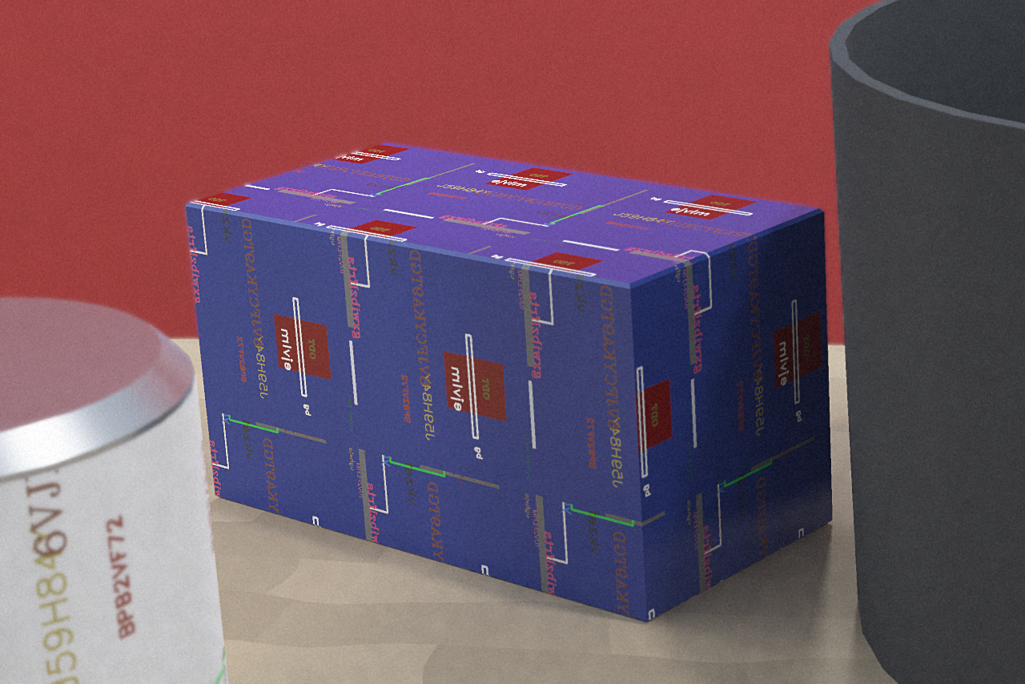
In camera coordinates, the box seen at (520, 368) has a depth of 52.3 cm.
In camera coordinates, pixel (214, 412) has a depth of 59.4 cm.
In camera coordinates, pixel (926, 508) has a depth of 46.0 cm.
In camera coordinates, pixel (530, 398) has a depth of 52.3 cm.
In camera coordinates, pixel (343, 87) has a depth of 294.4 cm.
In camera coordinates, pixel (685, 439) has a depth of 51.8 cm.
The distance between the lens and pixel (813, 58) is 286.7 cm.
